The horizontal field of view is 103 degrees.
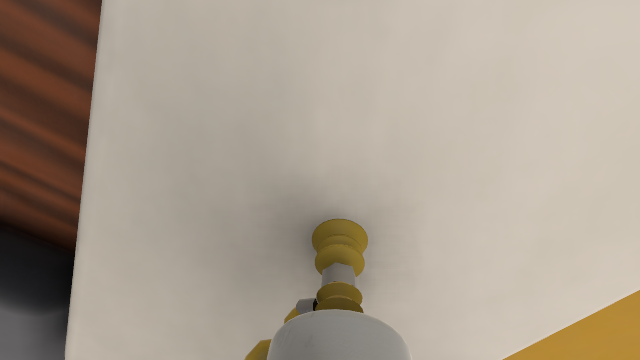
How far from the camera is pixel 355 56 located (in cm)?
7.8

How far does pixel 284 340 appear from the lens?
0.210 ft

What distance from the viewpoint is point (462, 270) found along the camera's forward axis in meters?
0.118

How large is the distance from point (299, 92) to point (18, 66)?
0.569ft

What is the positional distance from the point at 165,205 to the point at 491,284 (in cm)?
15.3

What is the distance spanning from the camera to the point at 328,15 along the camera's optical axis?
0.242 feet

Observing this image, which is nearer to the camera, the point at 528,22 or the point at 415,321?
the point at 528,22

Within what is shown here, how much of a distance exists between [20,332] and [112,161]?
0.650 ft

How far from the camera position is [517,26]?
0.072 metres

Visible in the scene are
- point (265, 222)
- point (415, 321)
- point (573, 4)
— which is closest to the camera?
point (573, 4)

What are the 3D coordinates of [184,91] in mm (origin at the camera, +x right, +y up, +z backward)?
(-46, 30, -87)

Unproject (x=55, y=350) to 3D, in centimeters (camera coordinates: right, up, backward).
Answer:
(-22.2, -14.3, -21.6)

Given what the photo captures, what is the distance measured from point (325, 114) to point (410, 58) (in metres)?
0.031

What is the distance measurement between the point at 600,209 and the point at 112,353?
0.288m

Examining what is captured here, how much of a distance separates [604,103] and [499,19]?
0.044 meters

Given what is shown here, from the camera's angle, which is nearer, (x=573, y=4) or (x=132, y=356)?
(x=573, y=4)

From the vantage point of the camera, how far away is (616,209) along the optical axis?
97 mm

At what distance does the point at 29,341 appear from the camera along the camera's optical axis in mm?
196

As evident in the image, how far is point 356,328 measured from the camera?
0.061m

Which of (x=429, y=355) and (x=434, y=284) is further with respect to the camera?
(x=429, y=355)

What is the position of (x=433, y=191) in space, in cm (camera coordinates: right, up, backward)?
(4.4, -0.4, -9.9)

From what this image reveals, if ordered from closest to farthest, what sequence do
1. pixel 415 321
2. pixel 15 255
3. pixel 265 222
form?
pixel 265 222, pixel 415 321, pixel 15 255

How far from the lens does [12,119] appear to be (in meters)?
0.159
